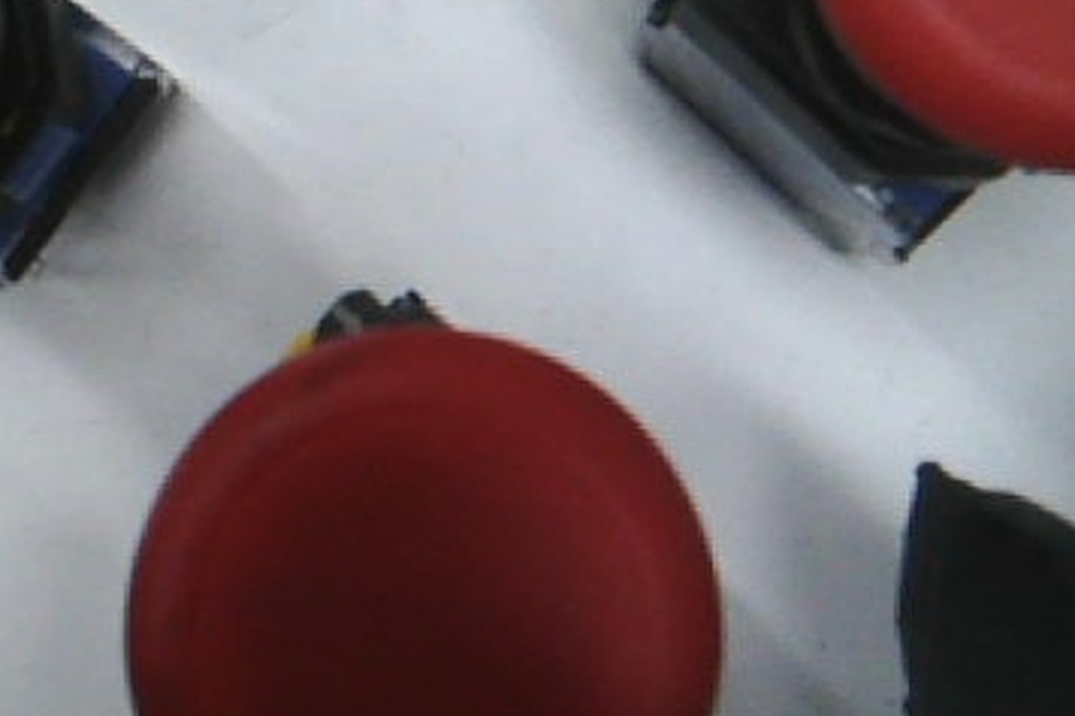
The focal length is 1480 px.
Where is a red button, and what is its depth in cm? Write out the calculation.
Location: (427, 593)
Endpoints: (131, 631), (720, 631)
Span in pixels = 720 - 131 = 589 px
Physical span ≈ 3.7 cm
Distance = focal length · physical span / span in pixels = 1480 · 3.7 / 589 = 9.3 cm
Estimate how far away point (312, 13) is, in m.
0.169
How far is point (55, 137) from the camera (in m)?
0.140
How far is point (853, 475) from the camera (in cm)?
16.4
